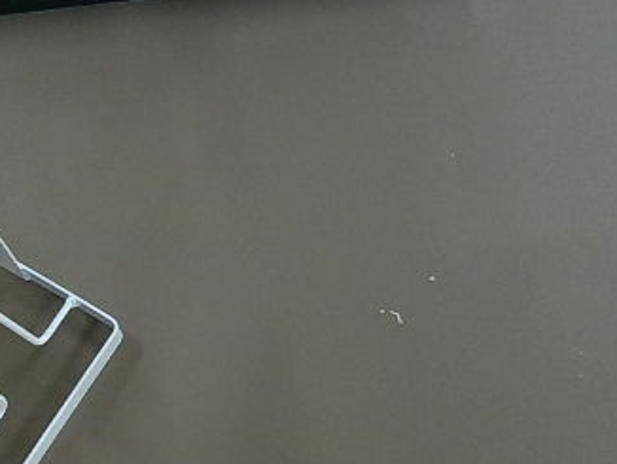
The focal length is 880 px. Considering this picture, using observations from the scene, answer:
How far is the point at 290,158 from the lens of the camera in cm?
44.7

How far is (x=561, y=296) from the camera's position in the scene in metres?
0.425

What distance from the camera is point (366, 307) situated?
1.367ft

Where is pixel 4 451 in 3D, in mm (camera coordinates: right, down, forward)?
(-136, 98, 378)

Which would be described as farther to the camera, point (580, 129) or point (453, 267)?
point (580, 129)

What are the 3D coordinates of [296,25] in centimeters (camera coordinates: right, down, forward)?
(-0.7, -10.8, 48.0)

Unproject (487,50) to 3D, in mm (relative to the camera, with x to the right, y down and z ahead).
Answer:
(92, -94, 480)

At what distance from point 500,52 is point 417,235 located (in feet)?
0.378

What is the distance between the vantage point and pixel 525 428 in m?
0.397

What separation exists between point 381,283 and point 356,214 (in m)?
0.037

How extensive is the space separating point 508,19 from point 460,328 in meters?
0.175

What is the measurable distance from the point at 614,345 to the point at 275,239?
6.49 inches

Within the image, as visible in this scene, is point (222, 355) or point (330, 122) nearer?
point (222, 355)

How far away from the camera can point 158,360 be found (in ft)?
1.311

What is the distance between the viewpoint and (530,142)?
1.503 feet

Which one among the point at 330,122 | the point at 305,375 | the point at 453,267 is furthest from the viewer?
the point at 330,122

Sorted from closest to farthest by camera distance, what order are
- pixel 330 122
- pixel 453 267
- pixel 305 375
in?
pixel 305 375 → pixel 453 267 → pixel 330 122

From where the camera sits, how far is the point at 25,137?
44.3 cm

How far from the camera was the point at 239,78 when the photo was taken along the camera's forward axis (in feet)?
1.524

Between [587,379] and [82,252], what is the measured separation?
0.243m

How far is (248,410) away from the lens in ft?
1.289

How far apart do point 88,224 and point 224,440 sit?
12.6cm

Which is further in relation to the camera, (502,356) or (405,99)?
(405,99)
